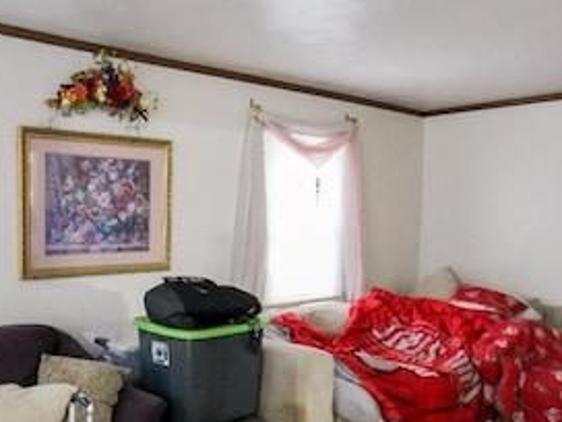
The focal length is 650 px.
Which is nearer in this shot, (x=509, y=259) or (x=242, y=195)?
(x=242, y=195)

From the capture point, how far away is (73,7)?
2.89 meters

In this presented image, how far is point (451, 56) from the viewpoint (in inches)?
158

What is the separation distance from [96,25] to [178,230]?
126cm

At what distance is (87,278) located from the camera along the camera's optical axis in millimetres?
3405

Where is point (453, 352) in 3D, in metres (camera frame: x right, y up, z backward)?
(1.00, -0.86, -4.05)

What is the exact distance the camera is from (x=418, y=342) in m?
4.21

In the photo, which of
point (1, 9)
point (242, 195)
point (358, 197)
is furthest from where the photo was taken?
point (358, 197)

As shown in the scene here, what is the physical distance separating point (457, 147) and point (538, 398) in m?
2.28

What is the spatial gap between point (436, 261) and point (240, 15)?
3.35m

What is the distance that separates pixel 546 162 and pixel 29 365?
4.01 metres

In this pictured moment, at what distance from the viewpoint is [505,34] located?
3.61m

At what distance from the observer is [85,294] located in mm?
3392

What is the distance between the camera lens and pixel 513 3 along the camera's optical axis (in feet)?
10.2

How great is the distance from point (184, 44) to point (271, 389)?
6.09 ft

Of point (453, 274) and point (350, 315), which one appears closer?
point (350, 315)

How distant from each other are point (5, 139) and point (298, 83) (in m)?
2.15

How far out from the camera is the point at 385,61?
4078 mm

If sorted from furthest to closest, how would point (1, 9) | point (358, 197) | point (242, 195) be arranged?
point (358, 197) > point (242, 195) > point (1, 9)

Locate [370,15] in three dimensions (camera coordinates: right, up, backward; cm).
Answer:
(38, 87, -319)

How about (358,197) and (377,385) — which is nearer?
(377,385)

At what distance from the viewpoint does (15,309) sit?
3090 millimetres

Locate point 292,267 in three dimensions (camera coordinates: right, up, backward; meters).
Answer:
(0.06, -0.41, -4.64)
